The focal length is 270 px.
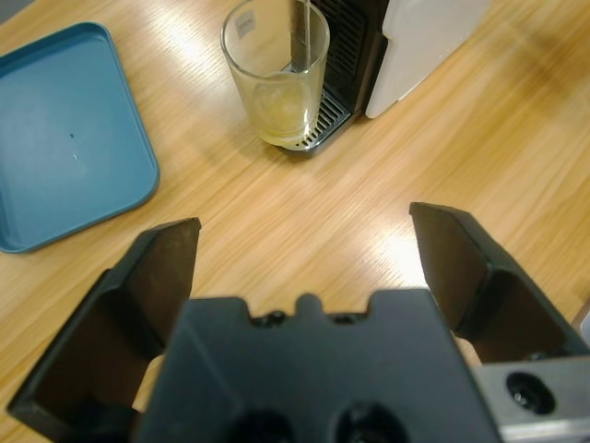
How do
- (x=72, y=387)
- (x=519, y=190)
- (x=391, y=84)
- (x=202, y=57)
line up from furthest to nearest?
(x=202, y=57)
(x=519, y=190)
(x=391, y=84)
(x=72, y=387)

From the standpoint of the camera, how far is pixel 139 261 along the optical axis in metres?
0.08

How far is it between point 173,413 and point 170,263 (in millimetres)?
64

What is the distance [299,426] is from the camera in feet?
0.13

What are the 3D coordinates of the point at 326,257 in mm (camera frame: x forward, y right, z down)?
(254, 24, 17)

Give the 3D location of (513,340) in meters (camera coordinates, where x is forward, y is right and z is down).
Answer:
(0.071, 0.055, 0.026)

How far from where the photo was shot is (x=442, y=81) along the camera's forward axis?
295 millimetres

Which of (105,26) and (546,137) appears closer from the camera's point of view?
(546,137)

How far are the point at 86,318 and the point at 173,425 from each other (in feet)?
0.14

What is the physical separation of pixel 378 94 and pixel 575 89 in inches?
9.96

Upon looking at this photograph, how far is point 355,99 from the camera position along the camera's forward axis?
24.3 cm

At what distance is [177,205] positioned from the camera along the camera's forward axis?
263mm

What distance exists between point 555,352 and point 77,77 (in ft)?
1.40

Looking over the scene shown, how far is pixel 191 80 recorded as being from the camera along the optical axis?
291 millimetres

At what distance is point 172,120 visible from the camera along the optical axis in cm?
28.1

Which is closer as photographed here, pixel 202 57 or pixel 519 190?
pixel 519 190

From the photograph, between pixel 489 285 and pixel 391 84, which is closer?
pixel 489 285

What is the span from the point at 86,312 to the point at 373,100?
0.26 meters

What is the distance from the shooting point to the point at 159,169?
270mm

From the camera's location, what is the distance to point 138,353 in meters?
0.08

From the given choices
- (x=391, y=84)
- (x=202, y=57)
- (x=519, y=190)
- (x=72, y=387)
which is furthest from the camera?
(x=202, y=57)

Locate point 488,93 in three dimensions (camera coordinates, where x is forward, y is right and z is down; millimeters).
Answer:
(293, 202, -157)

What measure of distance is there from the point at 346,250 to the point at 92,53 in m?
0.35
